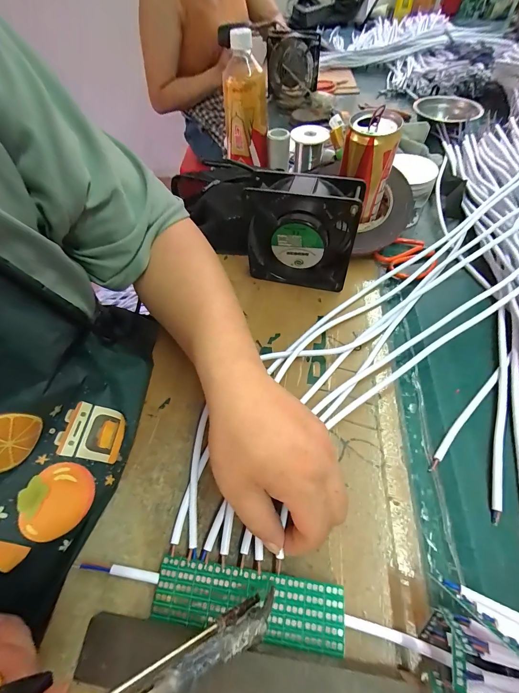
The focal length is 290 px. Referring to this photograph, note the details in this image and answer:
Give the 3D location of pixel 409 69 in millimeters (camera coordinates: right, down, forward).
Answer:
(410, -757, 803)

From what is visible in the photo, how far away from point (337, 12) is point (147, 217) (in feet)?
4.568

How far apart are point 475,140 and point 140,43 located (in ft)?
3.503

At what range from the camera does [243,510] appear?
0.192 metres

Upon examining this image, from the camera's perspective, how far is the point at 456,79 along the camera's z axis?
698 mm

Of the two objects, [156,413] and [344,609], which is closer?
[344,609]

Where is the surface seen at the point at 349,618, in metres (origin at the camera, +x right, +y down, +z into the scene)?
(0.059, 0.180, 0.194)

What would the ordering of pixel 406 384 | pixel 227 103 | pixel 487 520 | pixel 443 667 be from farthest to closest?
pixel 227 103
pixel 406 384
pixel 487 520
pixel 443 667

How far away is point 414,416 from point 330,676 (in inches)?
7.67

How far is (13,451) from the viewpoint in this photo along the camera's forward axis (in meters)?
0.202

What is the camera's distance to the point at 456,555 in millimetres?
216

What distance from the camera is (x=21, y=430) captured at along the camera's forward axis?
0.200 m

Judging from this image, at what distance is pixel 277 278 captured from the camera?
0.382 meters

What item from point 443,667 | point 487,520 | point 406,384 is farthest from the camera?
point 406,384

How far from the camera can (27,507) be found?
0.203m

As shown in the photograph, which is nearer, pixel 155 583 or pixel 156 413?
pixel 155 583

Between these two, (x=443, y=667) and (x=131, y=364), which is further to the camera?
(x=131, y=364)

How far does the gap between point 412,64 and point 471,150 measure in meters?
0.503

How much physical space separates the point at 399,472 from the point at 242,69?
21.98 inches

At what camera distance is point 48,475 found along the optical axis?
217mm

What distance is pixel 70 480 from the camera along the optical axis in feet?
0.732

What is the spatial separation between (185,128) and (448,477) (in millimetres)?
1329

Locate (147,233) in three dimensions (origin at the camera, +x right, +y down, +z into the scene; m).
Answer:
(-0.102, -0.103, 0.268)
